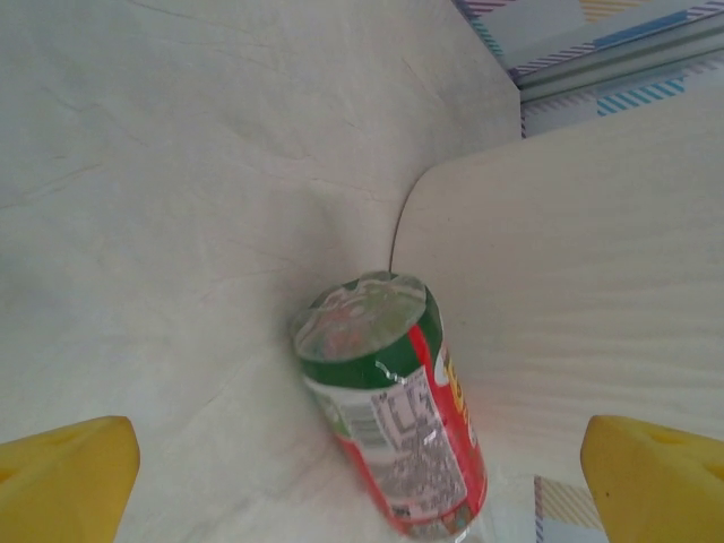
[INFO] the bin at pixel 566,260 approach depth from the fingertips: 118 mm.
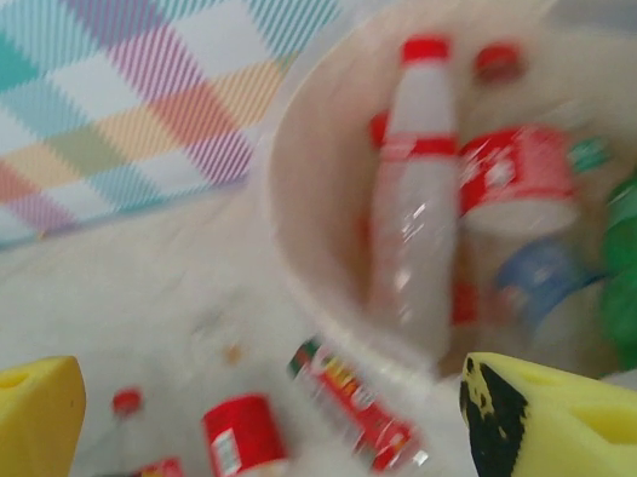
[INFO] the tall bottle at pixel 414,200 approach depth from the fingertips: 191 mm.
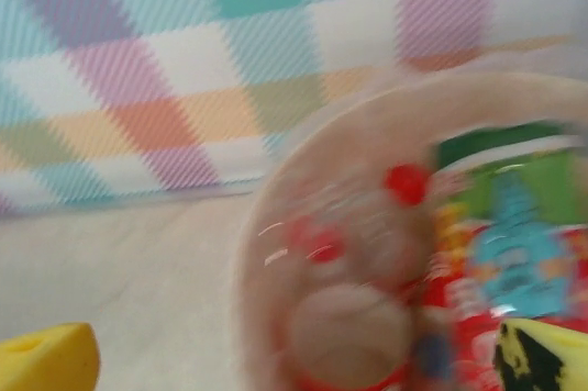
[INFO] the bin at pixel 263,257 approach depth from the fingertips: 132 mm.
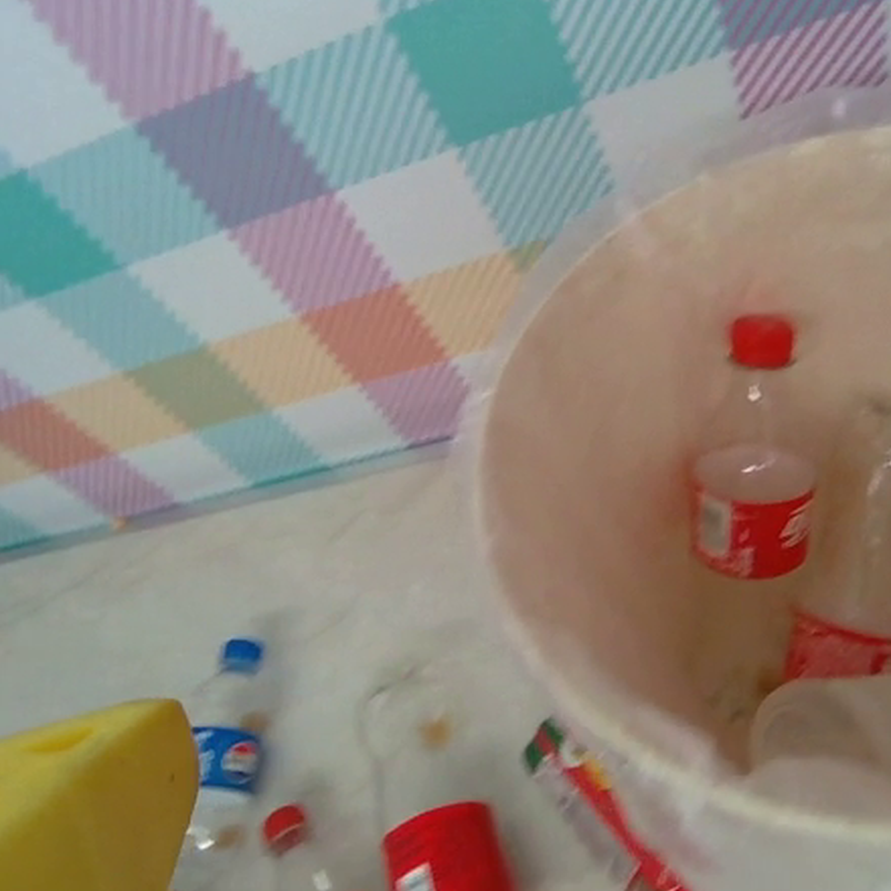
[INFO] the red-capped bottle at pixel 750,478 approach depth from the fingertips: 282 mm.
